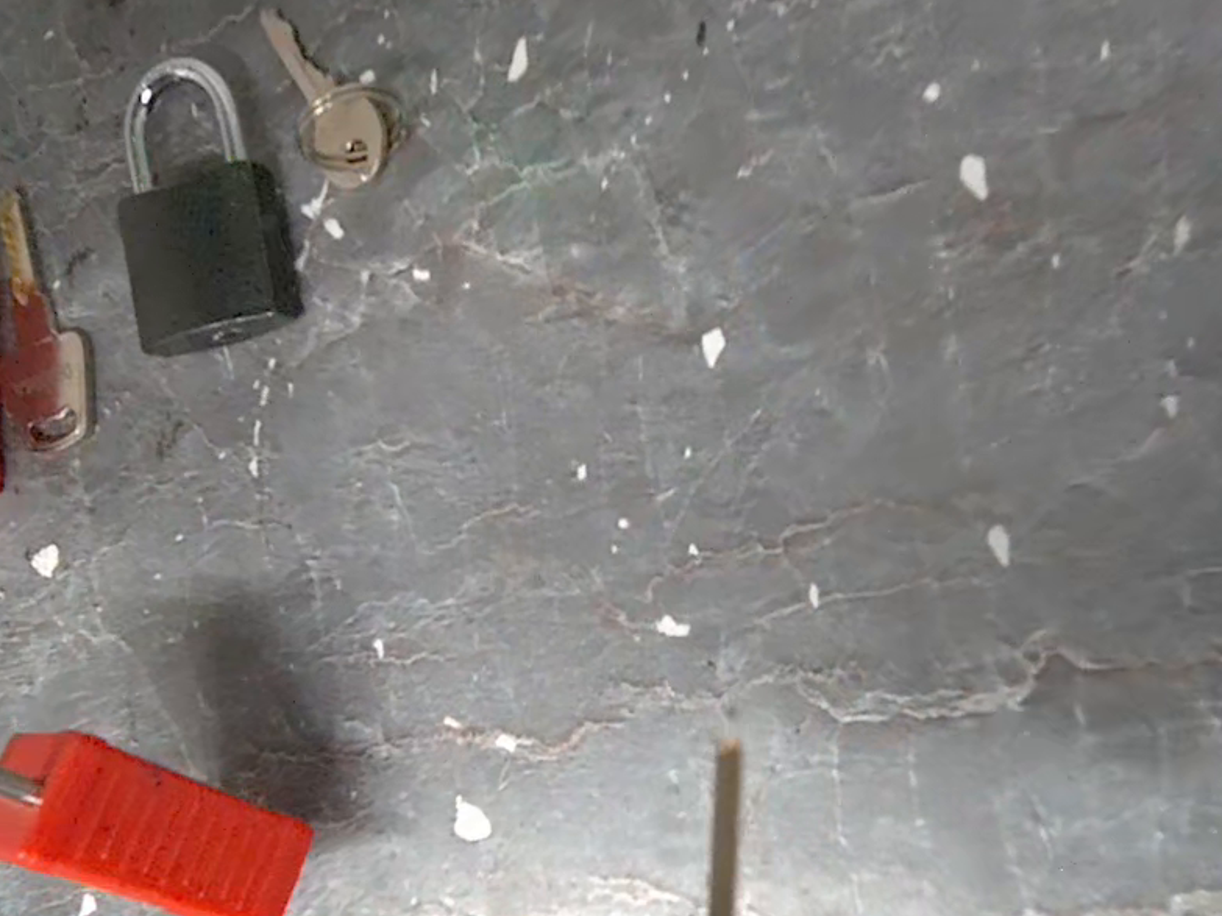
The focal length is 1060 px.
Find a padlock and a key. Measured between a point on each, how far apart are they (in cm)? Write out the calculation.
Padlock: at (211, 258), depth ≈ 20.2 cm
Key: at (44, 375), depth ≈ 22.5 cm
Gap in the image plane ≈ 4.9 cm
Depth gap = 22.5 - 20.2 = 2.3 cm
Total distance = √(gap in the image plane² + depth gap²) = √(4.9² + 2.3²) = 5.4 cm
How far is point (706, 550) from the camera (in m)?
0.19
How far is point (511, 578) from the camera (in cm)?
20.0
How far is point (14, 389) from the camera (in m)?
0.23
